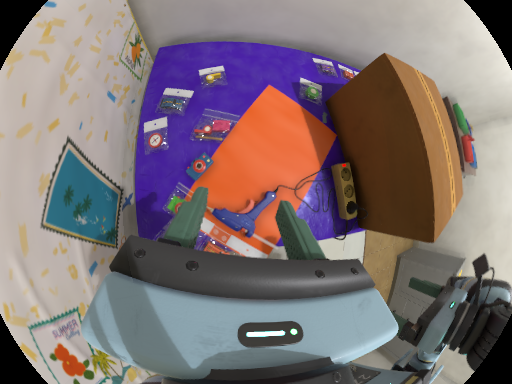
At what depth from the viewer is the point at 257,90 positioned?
405mm

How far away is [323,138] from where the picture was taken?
43.5 cm

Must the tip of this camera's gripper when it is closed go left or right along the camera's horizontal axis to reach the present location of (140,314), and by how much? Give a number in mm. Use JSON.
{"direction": "left", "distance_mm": 20}

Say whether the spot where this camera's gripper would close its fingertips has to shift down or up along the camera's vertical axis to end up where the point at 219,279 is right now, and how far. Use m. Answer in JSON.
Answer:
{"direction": "down", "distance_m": 0.019}

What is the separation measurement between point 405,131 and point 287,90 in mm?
327

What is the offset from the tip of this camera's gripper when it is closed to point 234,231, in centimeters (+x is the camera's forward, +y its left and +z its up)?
(23.6, 3.9, -8.2)

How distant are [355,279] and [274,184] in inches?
13.82

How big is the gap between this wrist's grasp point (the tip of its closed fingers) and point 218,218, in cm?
22.5

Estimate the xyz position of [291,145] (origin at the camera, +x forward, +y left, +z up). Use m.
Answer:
(0.417, -0.090, 0.118)

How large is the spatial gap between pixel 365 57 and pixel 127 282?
83.8cm

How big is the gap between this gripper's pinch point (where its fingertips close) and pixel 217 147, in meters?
0.271

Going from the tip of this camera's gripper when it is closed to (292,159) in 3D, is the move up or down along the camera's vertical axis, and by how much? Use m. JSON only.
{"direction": "up", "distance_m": 0.092}

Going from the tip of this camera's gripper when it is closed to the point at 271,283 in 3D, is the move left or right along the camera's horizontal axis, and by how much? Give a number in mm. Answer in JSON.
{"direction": "right", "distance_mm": 17}

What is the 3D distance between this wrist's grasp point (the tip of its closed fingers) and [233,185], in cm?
24.2

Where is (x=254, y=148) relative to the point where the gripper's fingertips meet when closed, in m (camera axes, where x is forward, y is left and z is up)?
(0.248, -0.008, 0.115)

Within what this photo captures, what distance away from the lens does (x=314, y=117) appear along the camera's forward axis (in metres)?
0.433

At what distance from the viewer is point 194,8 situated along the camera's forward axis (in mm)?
252

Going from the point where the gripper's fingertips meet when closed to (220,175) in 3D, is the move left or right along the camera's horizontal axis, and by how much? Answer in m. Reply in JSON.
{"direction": "left", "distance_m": 0.070}

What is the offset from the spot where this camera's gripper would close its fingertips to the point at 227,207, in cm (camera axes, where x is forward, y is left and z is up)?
(23.4, 5.4, -2.5)

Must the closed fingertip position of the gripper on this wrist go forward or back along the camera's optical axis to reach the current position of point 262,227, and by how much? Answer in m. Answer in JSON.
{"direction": "forward", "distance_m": 0.248}
